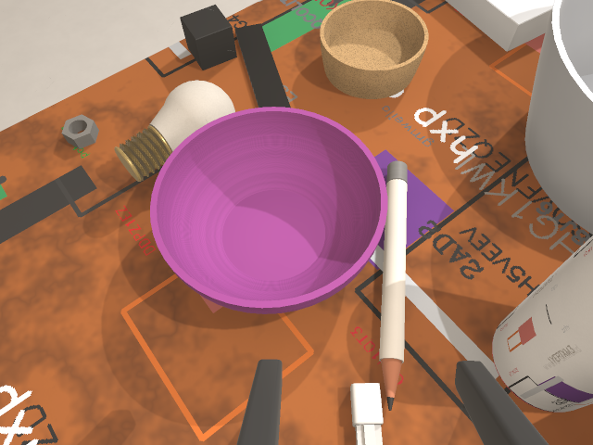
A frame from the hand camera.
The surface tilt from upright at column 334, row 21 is 5 deg.
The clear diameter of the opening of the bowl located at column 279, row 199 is 4.7 in.
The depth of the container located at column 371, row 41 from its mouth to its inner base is 0.9 in.
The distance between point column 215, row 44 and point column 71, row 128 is 4.6 in.
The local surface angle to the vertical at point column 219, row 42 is 0 deg.
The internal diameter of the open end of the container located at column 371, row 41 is 2.8 in.
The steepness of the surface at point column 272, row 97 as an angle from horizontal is 0 deg.
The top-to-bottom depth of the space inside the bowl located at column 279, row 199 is 1.6 in.
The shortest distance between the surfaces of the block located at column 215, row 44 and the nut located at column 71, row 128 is 3.5 in.
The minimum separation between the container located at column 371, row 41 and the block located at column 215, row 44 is 2.5 in.
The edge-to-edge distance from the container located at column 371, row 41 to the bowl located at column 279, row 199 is 2.3 in.
